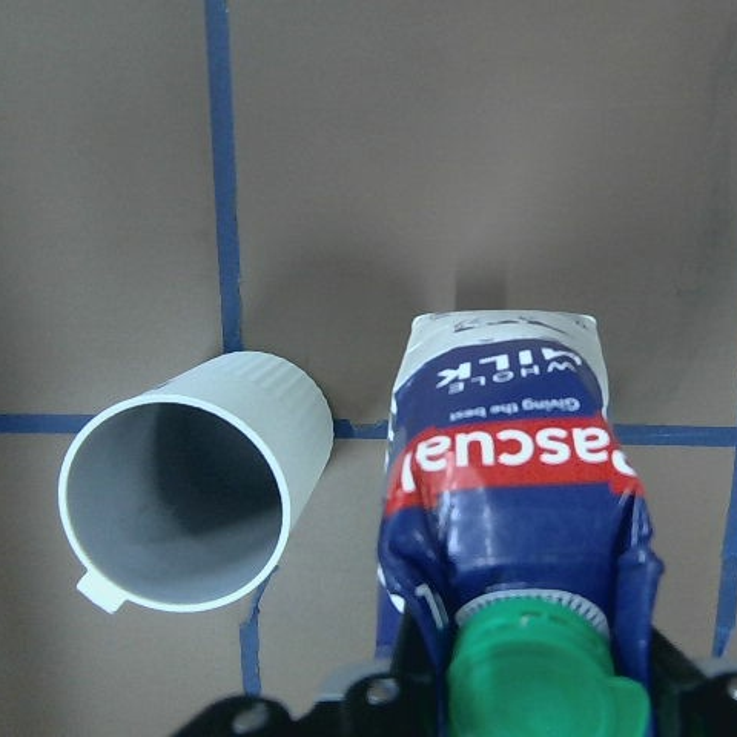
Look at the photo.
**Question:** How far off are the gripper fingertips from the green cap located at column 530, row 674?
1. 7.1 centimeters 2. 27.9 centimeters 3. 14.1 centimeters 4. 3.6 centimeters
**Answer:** 4.

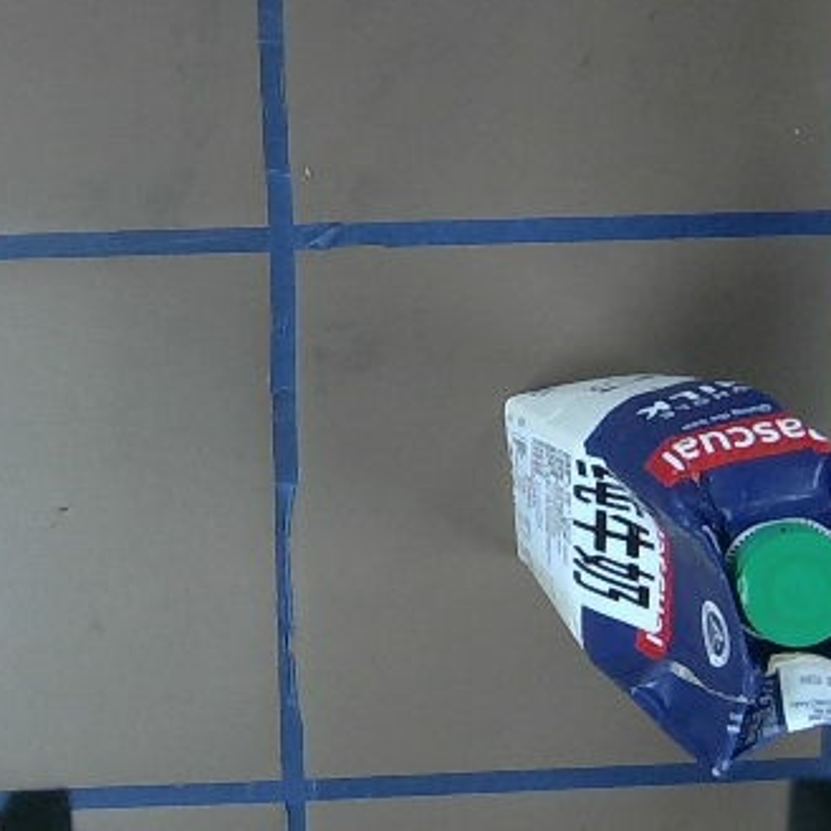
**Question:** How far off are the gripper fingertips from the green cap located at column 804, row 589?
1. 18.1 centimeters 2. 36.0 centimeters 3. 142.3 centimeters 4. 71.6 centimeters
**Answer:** 1.

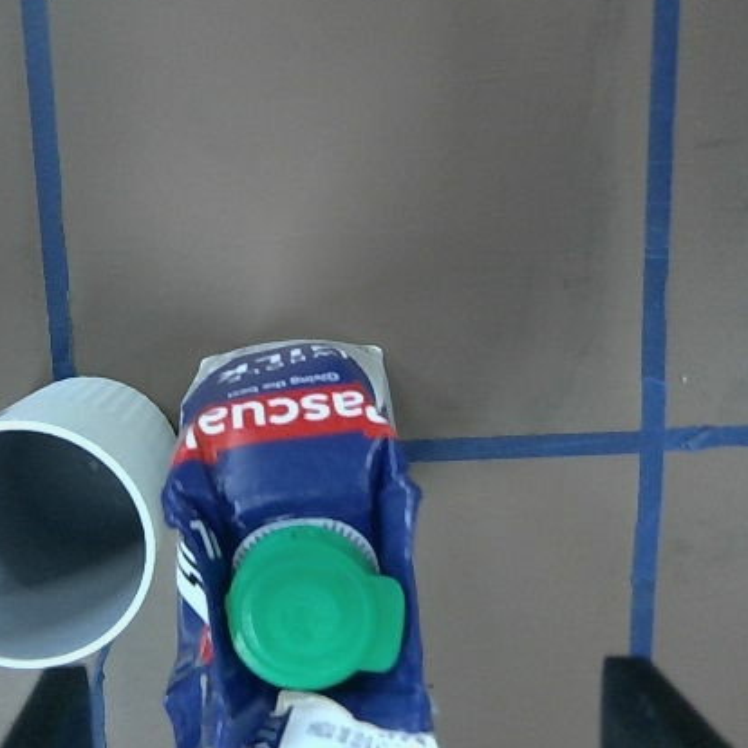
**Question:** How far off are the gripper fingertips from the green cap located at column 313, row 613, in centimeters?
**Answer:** 1.3 centimeters

